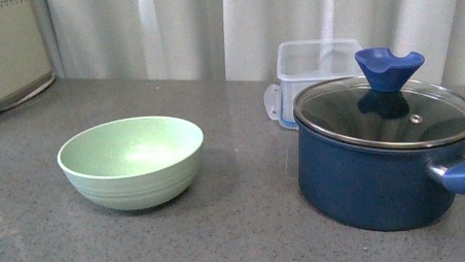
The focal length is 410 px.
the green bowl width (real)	12.2 cm
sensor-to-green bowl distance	44.4 cm
